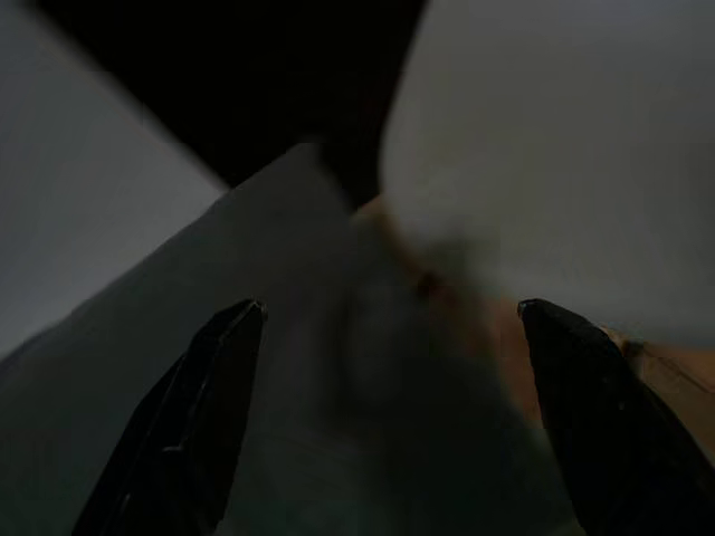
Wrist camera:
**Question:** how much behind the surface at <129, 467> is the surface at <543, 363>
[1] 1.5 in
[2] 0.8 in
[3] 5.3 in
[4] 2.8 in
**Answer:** 1

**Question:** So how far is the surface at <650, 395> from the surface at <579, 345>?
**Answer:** 0.6 in

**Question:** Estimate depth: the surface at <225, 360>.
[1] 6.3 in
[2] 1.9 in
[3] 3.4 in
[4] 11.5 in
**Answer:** 3

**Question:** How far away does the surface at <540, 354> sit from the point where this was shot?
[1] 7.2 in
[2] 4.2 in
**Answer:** 2

